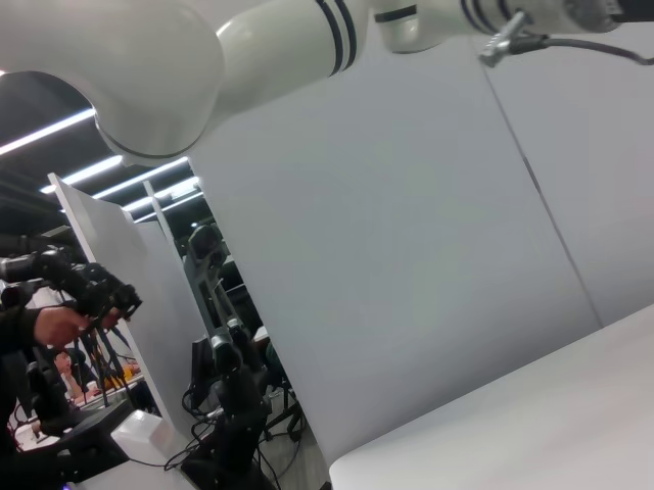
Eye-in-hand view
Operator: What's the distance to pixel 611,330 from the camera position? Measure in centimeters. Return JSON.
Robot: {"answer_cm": 70.8}
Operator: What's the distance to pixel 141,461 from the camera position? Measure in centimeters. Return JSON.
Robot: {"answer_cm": 158.3}
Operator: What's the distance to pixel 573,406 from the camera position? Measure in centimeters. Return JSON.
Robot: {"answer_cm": 54.5}
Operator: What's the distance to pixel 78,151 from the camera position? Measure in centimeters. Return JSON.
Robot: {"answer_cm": 410.4}
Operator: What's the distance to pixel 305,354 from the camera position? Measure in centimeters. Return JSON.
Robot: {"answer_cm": 74.6}
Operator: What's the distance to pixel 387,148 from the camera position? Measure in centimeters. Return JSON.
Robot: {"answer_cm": 78.6}
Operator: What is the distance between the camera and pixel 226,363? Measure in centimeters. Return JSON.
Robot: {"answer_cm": 146.8}
